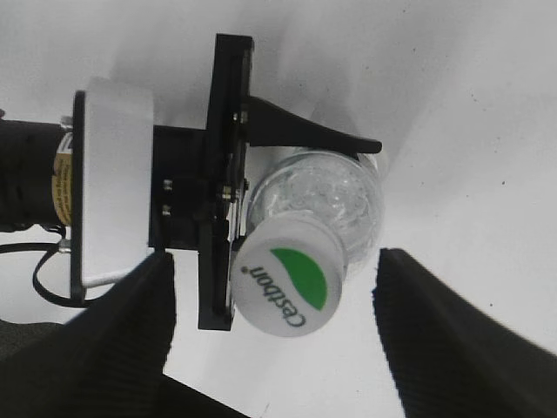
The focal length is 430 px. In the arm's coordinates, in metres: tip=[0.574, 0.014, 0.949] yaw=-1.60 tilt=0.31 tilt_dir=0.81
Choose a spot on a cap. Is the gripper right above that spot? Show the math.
Cap: pixel (290, 275)
Spot straight below the gripper: (276, 282)
Error right in the image ≈ 0.006 m
Error up in the image ≈ 0.007 m
Image right, in the arm's axes = (cos(yaw), sin(yaw)) = (cos(-1.60), sin(-1.60)) = (-0.029, -1.000)
Image up, in the arm's axes = (-sin(yaw), cos(yaw)) = (1.000, -0.029)
Move = error right · image right + error up · image up = 0.006 · (-0.029, -1.000) + 0.007 · (1.000, -0.029) = (0.007, -0.006) m
New position = tip + move = (0.574, 0.014) + (0.007, -0.006) = (0.581, 0.008) m
Distance to move = √(0.007² + (-0.006)²) = 0.009 m
Lined up (within 0.02 m)? 0.009 < 0.02, so yes
